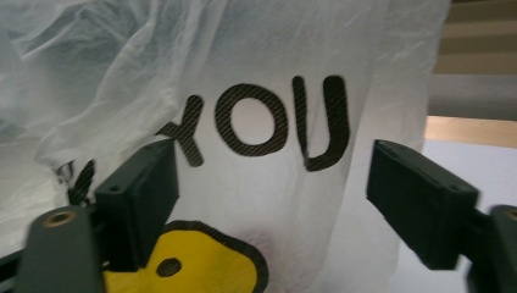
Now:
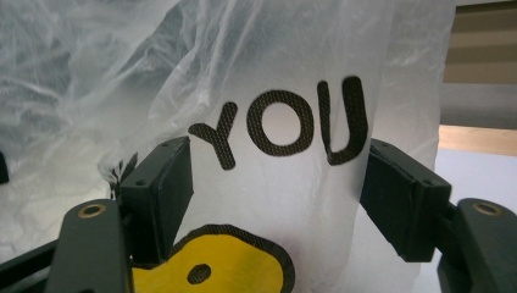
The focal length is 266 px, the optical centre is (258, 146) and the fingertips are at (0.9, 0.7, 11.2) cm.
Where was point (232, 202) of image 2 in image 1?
[200, 199]
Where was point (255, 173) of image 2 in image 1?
[225, 172]
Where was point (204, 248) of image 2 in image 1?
[173, 243]
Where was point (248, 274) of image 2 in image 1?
[218, 271]
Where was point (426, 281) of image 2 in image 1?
[400, 276]
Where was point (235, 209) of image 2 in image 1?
[205, 206]
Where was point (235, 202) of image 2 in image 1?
[204, 199]
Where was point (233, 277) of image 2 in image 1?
[204, 273]
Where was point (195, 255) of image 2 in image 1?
[164, 250]
